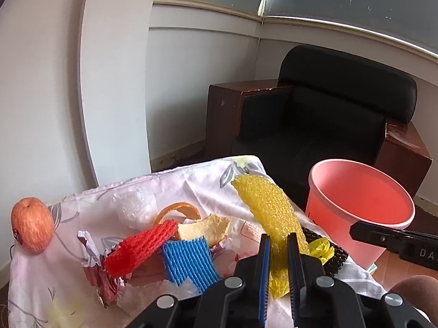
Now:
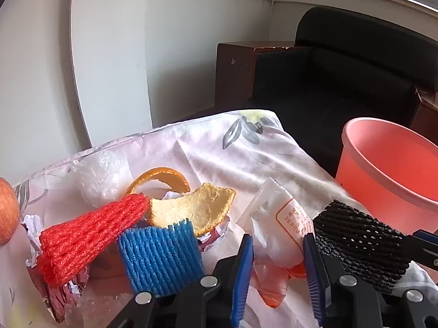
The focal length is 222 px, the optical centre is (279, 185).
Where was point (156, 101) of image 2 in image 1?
[151, 134]
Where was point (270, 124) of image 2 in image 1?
[255, 168]
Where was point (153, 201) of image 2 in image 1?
[178, 224]
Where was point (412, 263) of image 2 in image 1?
[356, 266]
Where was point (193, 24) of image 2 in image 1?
[186, 61]
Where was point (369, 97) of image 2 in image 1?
[345, 132]
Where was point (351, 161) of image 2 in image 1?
[316, 200]
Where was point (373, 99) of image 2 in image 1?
[348, 133]
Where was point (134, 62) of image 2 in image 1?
[135, 99]
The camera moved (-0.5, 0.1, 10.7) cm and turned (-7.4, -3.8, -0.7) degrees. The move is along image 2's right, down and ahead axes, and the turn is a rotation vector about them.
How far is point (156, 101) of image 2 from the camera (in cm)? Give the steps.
In image 1: (151, 134)
Lens distortion: too large to triangulate
Estimated depth ≈ 95.3 cm
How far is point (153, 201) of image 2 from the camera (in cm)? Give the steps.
In image 1: (178, 224)
Lens distortion: too large to triangulate
Estimated depth ≈ 16.5 cm
